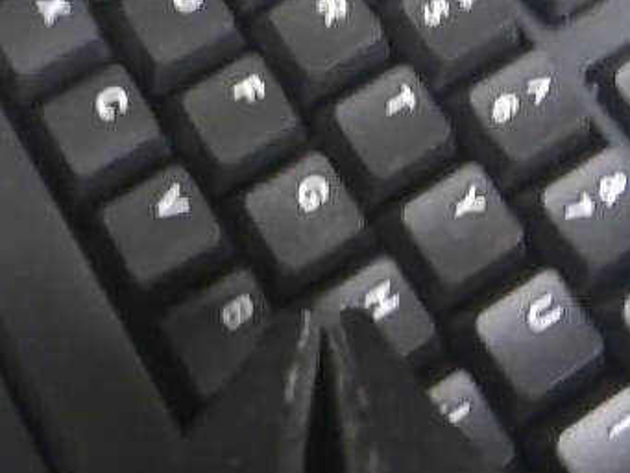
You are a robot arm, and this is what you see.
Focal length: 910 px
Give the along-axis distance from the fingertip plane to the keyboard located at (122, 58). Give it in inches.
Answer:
I'd say 1.6 inches.
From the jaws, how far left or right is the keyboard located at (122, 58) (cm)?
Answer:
3.1 centimetres to the left or so.
